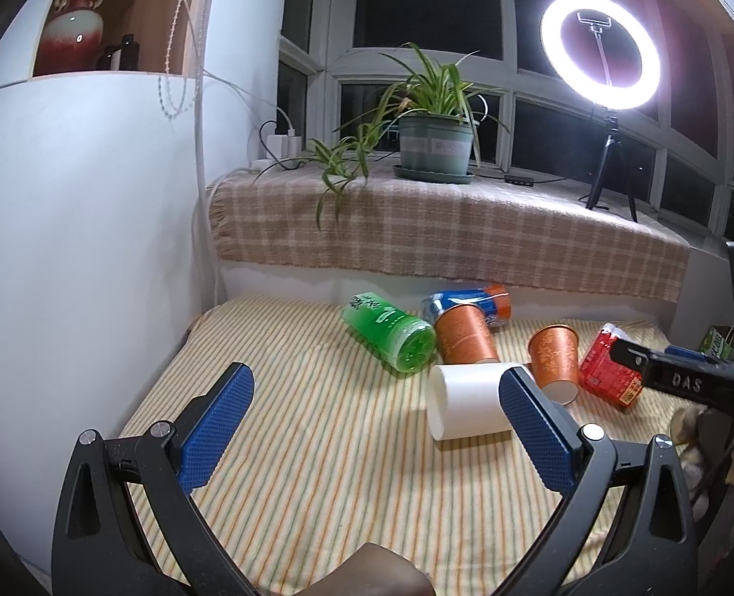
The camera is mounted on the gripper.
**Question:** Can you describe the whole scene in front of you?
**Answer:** A striped cloth holds a green bottle, two orange cups, a white cylindrical object, a blue and orange can and a red can. Behind them, a ledge covered in plaid fabric has a potted plant and a lit ring light on it. Dark windows are at the back, and my gripper's two fingers reach in from the bottom.

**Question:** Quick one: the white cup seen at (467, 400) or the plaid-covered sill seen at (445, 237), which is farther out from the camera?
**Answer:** Between the plaid-covered sill seen at (445, 237) and the white cup seen at (467, 400), the object deeper in the scene is the plaid-covered sill.

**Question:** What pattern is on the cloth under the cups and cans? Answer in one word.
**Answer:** Striped

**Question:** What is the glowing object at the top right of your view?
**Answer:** A ring light on a tripod

